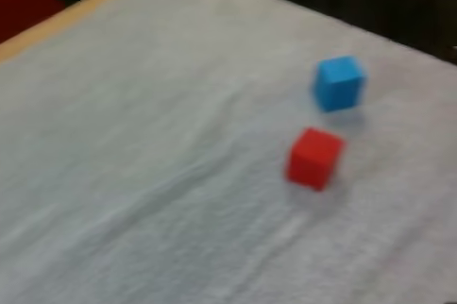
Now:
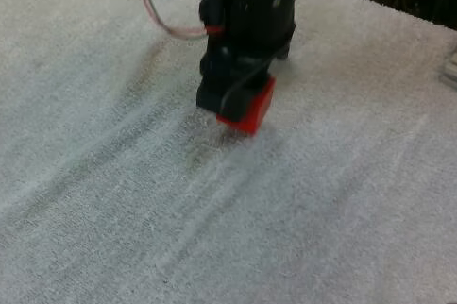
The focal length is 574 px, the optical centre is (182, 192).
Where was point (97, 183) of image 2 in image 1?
[167, 217]
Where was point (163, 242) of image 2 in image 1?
[224, 275]
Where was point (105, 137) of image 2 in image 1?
[178, 175]
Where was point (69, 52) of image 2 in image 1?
[152, 99]
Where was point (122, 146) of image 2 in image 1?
[193, 185]
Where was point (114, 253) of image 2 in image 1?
[178, 282]
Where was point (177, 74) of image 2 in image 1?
[250, 121]
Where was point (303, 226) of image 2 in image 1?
[363, 270]
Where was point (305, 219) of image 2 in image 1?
[366, 264]
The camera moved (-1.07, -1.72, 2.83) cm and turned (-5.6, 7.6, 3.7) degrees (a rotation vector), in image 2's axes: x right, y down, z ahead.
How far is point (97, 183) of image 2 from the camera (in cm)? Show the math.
Match in image 1: (167, 217)
Lens distortion: small
Corrected for the turn = (167, 217) rotated by (5.6, -7.6, -3.7) degrees = (90, 164)
Disparity in y = 164 - 183 = -19 px
Pixels from centre = 164 - 192 = -28 px
Depth = (focal length × move down - pixels from centre × move ahead) / disparity = (574 × (-1.72) - (-28) × 2.83) / (-19) = (-987.28 - (-79.24)) / (-19) = -908.04 / (-19) = 47.8 cm
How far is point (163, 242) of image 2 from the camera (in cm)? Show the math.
Match in image 1: (224, 275)
Lens distortion: small
Corrected for the turn = (224, 275) rotated by (5.6, -7.6, -3.7) degrees = (151, 218)
Disparity in y = 218 - 242 = -24 px
Pixels from centre = 218 - 192 = 26 px
Depth = (focal length × move down - pixels from centre × move ahead) / disparity = (574 × (-1.72) - 26 × 2.83) / (-24) = (-987.28 - 73.58) / (-24) = -1060.86 / (-24) = 44.2 cm
